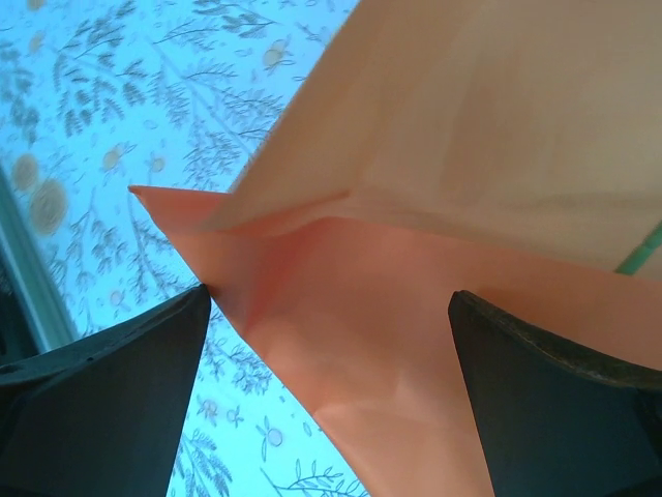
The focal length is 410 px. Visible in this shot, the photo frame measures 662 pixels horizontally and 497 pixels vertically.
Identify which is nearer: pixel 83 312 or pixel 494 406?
pixel 494 406

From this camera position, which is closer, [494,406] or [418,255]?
[494,406]

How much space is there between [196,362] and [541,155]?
0.16m

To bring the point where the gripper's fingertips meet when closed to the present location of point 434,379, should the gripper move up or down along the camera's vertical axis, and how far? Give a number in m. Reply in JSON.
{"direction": "down", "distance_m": 0.039}

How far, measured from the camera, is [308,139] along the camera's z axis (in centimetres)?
21.0

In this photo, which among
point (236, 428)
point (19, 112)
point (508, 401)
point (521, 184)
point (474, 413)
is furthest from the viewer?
point (19, 112)

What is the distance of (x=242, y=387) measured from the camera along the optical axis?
218 mm

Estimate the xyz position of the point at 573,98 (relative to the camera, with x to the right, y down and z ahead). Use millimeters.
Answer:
(105, -65, 176)

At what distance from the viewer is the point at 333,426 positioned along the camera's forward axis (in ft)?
0.63

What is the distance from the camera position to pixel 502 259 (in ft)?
0.57

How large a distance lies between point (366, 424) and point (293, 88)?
0.18 meters

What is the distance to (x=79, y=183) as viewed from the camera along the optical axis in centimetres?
28.2

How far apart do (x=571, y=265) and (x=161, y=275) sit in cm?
21.8

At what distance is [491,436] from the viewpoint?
0.11 metres

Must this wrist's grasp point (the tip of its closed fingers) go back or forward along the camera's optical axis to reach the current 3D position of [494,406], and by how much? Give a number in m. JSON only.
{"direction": "back", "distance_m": 0.039}

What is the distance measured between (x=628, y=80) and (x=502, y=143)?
0.06 meters

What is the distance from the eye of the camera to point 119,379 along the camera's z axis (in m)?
0.09

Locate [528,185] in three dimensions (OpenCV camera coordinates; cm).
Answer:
(8.5, -2.6, 17.6)

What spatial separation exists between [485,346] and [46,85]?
0.36 metres

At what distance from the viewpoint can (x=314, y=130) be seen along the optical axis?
210mm

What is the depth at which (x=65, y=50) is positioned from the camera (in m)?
0.30

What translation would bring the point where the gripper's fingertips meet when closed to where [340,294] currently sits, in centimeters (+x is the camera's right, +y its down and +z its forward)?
(0.5, 0.4, 4.5)

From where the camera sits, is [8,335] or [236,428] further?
[8,335]

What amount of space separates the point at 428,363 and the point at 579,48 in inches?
6.07

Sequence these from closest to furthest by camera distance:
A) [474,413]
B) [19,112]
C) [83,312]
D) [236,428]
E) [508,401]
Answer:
[508,401] → [474,413] → [236,428] → [83,312] → [19,112]

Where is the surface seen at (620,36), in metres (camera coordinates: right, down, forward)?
(0.122, -0.090, 0.172)

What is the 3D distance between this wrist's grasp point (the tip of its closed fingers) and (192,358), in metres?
0.05
